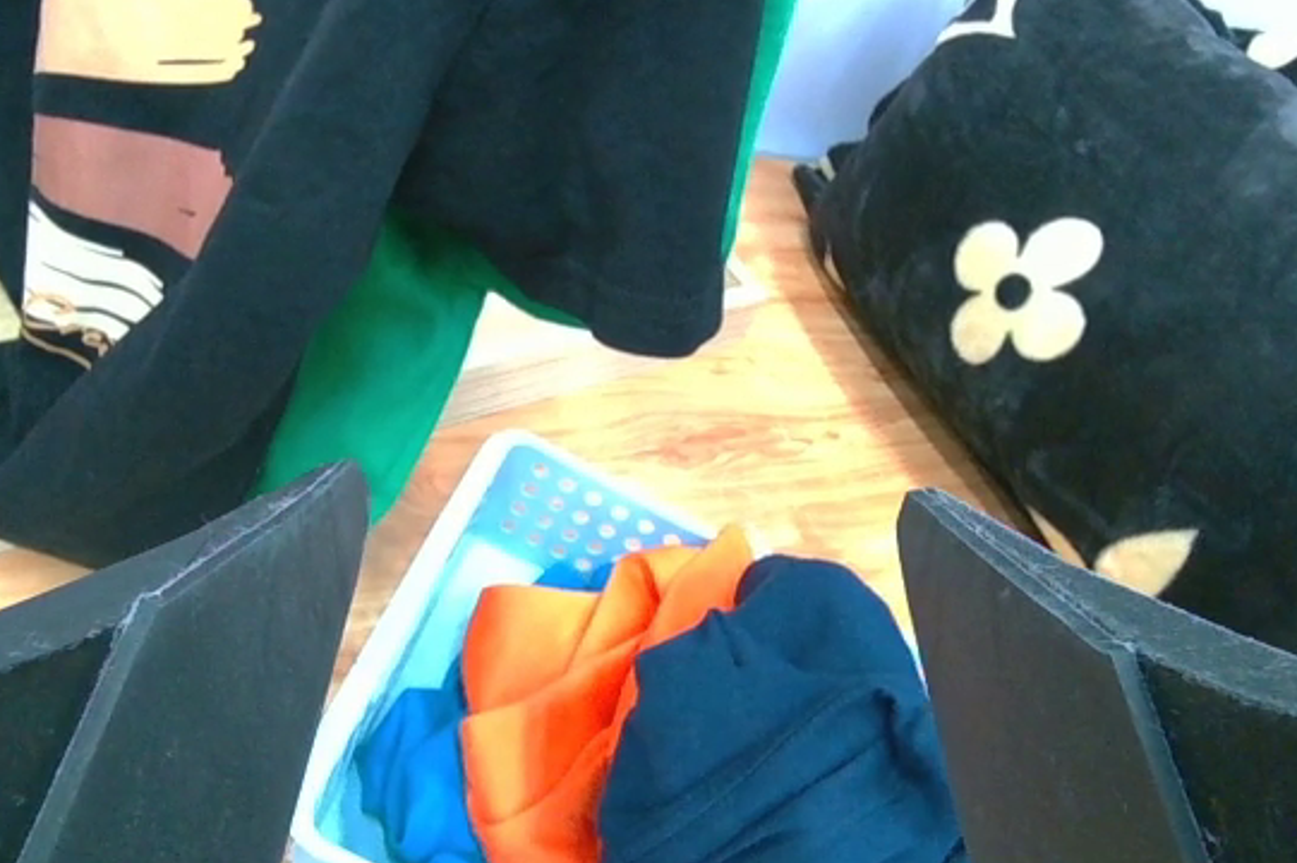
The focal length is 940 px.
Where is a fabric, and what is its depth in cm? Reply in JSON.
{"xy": [1108, 221], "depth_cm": 58.4}
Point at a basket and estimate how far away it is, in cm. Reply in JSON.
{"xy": [528, 509], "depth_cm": 47.8}
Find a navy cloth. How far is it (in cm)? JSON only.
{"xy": [777, 818], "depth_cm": 28.6}
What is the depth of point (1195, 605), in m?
0.55
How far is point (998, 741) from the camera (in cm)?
10.8
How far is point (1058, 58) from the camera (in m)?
0.64
